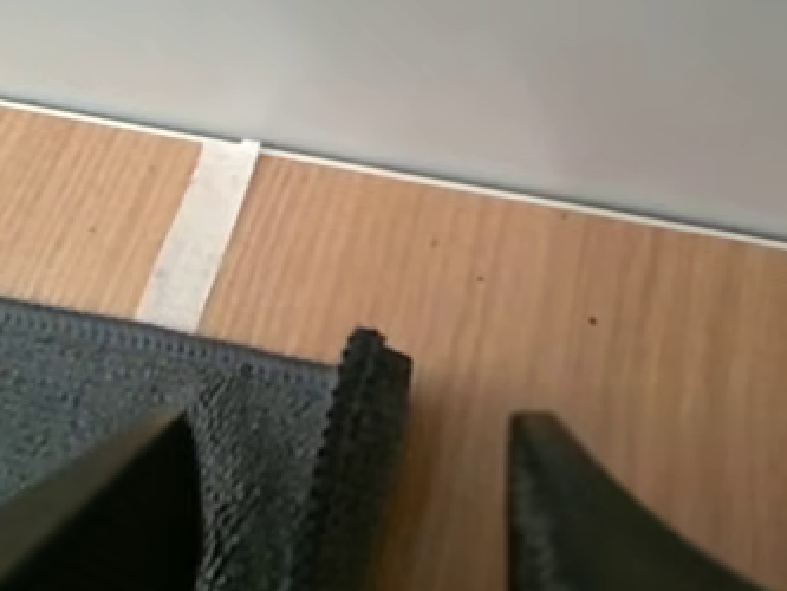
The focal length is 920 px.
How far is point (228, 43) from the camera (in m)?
0.151
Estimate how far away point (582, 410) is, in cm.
14.7
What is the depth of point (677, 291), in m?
0.152
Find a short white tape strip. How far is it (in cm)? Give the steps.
Position in the image: (202, 230)
Edges: (164, 325), (232, 143)
Apparent span = sqrt((232 - 164)^2 + (325 - 143)^2) = 194 px
True span ≈ 3.6 cm
Distance from the camera = focal length * true span / apparent span = 920 * 3.6 / 194 = 17.1 cm
